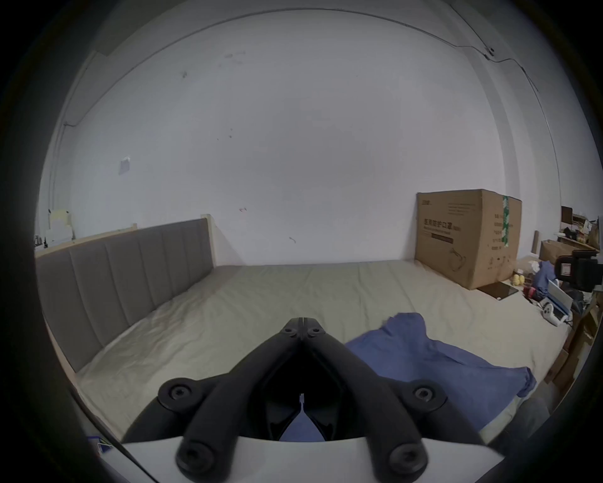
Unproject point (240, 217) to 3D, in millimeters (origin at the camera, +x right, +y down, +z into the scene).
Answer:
(-423, -168, 1168)

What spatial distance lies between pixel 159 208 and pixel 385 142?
1828 mm

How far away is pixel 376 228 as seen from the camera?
1147mm

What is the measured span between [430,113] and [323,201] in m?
1.165

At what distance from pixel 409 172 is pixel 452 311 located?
958 millimetres

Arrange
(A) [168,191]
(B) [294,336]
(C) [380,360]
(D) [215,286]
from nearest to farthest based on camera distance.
(B) [294,336]
(C) [380,360]
(D) [215,286]
(A) [168,191]

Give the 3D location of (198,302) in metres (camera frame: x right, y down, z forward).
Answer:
(-0.456, 0.265, 0.673)

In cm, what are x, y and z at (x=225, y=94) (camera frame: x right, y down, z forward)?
(-59.2, -114.7, 98.6)

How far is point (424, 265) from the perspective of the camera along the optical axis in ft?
3.285

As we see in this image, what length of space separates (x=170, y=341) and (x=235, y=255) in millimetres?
842

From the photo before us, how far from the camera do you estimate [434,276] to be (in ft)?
2.677

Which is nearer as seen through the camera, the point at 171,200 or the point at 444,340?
the point at 444,340

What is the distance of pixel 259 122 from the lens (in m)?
1.033

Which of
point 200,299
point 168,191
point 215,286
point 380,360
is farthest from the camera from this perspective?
point 168,191

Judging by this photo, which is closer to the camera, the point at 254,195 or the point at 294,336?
the point at 294,336

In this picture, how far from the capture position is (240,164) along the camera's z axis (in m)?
1.099

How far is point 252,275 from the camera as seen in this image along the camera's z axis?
1005 millimetres

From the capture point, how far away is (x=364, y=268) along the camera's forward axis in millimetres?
1048

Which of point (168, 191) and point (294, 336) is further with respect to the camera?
point (168, 191)

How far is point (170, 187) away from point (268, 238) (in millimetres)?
931

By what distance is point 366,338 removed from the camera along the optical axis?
43.4cm

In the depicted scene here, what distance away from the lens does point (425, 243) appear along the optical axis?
103.3cm

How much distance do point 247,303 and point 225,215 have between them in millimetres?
729
